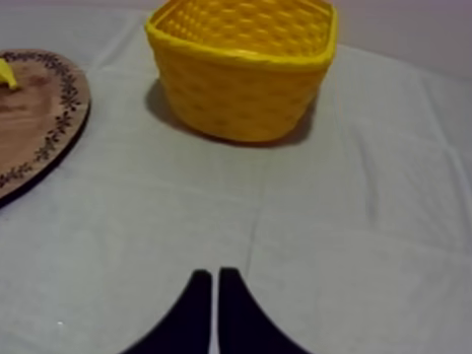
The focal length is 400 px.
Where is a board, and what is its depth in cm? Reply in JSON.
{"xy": [31, 113], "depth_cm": 39.2}
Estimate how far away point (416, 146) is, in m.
0.431
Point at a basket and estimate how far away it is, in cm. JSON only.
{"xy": [244, 76], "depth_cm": 32.1}
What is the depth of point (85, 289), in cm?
26.8
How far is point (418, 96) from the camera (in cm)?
51.5
